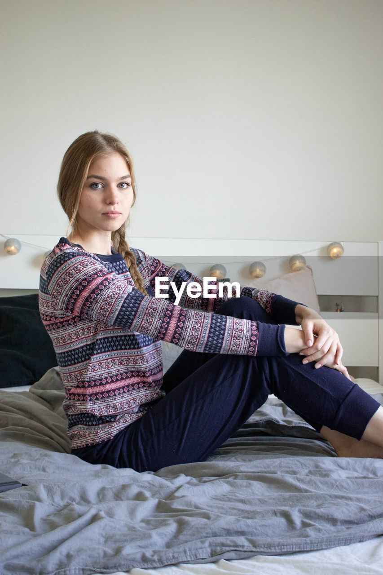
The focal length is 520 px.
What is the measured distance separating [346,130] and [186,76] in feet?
2.68

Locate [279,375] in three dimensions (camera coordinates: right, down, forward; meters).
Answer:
(0.18, 0.18, 1.07)

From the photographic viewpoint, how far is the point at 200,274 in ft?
7.93

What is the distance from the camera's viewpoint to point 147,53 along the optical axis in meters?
2.43

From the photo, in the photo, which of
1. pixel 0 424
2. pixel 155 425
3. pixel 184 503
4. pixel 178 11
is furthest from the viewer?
pixel 178 11

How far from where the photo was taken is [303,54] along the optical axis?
249cm

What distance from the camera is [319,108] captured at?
2508mm

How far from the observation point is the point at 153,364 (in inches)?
46.8

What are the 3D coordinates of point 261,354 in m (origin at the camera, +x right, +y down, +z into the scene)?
(0.14, 0.14, 1.04)

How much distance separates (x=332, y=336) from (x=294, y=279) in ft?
4.22

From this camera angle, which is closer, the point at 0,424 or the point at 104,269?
the point at 104,269

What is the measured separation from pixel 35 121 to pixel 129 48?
0.56m

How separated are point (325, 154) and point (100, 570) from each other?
2217 mm

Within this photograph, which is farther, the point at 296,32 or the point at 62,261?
the point at 296,32

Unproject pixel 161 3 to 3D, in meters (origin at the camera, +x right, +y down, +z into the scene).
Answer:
(-0.14, -1.33, 2.42)

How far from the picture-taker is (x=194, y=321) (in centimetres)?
104

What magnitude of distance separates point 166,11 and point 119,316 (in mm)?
1937

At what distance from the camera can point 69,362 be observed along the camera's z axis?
1121mm

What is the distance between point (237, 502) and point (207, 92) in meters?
2.04

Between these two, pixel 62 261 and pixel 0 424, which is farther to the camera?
pixel 0 424

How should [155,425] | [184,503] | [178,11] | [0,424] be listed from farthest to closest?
[178,11] > [0,424] > [155,425] > [184,503]

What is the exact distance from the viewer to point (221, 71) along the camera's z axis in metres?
2.47

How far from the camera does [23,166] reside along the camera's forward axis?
2373mm
